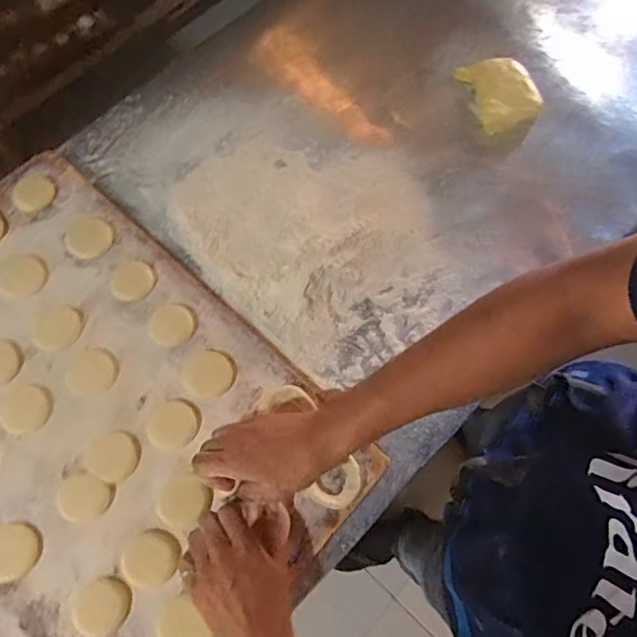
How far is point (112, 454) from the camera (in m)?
0.593
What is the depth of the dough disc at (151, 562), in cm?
57.1
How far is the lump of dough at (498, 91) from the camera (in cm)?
77.0
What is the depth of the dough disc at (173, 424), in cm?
61.0
